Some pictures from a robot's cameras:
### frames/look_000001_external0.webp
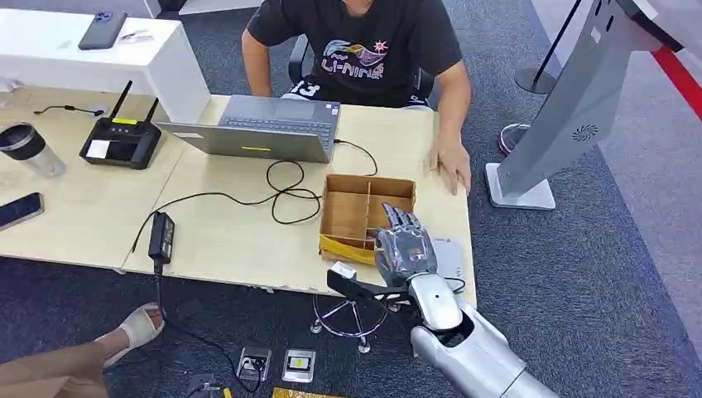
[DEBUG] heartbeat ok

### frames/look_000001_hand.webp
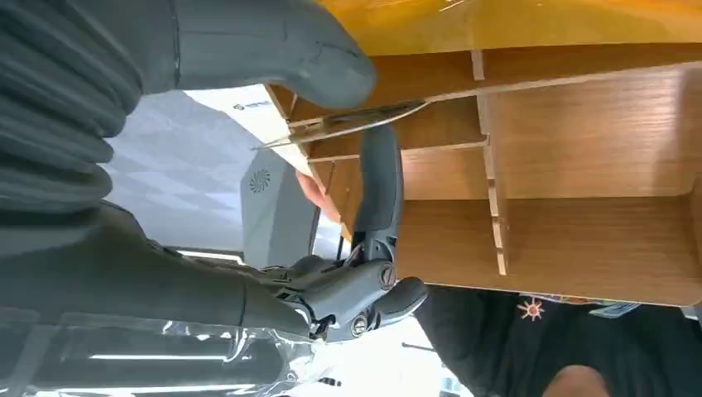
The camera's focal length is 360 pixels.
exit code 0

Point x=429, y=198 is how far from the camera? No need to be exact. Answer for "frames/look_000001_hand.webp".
About 10 inches
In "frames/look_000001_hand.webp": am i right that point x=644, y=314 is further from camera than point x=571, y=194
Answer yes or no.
Yes
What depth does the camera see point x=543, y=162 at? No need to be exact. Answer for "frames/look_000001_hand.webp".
About 8 inches
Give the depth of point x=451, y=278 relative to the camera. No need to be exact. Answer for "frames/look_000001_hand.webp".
About 9 inches
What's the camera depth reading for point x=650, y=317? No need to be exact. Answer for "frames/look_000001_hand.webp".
About 23 inches
